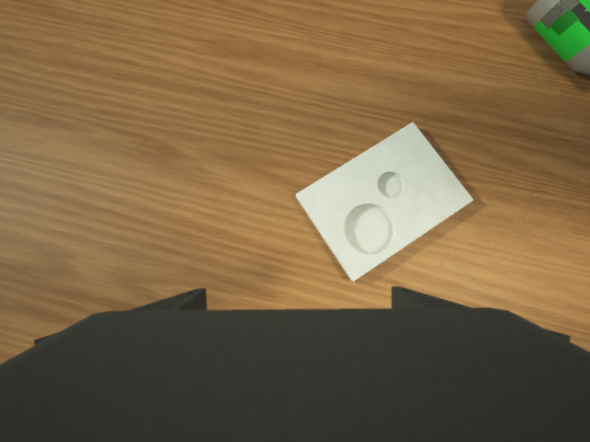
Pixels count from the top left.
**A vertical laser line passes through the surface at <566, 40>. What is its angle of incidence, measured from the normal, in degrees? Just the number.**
86

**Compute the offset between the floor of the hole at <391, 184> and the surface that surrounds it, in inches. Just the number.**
0.2

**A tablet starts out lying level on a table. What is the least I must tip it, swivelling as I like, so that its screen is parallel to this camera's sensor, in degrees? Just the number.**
10

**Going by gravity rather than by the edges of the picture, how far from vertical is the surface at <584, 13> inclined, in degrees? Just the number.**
41

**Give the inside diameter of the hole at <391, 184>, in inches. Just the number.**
1.0

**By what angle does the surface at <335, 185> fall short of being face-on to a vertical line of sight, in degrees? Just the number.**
0

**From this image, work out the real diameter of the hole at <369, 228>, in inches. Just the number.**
1.8

